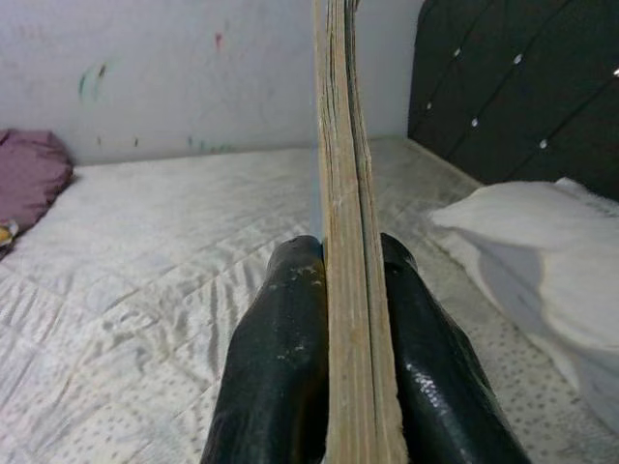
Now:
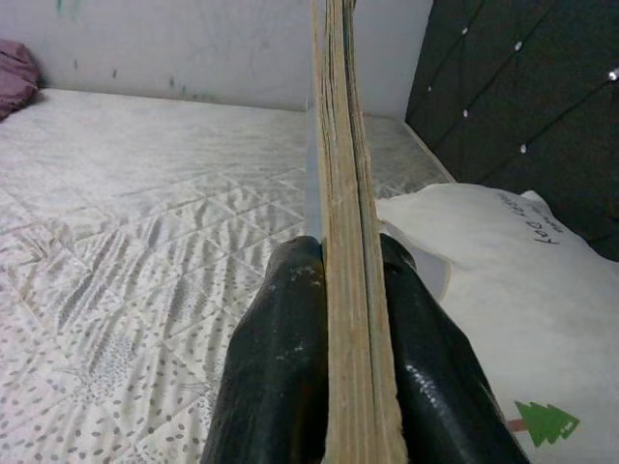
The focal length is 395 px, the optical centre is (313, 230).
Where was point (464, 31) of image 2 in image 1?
[457, 53]
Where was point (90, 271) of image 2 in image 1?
[211, 321]
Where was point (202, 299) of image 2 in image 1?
hidden
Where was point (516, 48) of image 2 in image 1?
[516, 61]
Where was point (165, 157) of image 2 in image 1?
[218, 209]
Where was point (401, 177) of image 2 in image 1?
[432, 189]
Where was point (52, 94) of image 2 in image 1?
[85, 172]
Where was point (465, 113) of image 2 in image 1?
[475, 122]
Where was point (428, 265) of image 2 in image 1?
[517, 255]
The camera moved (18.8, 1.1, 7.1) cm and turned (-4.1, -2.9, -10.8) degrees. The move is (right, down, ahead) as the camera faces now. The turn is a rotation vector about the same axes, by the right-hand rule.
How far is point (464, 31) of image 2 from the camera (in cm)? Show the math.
In image 1: (457, 53)
Lens distortion: small
Corrected for the turn = (457, 53) rotated by (4.1, 2.9, 10.8) degrees = (521, 48)
Parallax in x = 521 - 464 = 57 px
Pixels from centre = 521 - 313 = 208 px
Depth = (focal length * move right - pixels from centre * move ahead) / parallax = (395 * 18.8 - 208 * 7.1) / 57 = (7426 - 1476.8) / 57 = 5949.2 / 57 = 104.4 cm
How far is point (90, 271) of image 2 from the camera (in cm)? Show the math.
In image 1: (211, 321)
Lens distortion: small
Corrected for the turn = (211, 321) rotated by (4.1, 2.9, 10.8) degrees = (221, 273)
Parallax in x = 221 - 90 = 131 px
Pixels from centre = 221 - 313 = -92 px
Depth = (focal length * move right - pixels from centre * move ahead) / parallax = (395 * 18.8 - (-92) * 7.1) / 131 = (7426 - (-653.2)) / 131 = 8079.2 / 131 = 61.7 cm
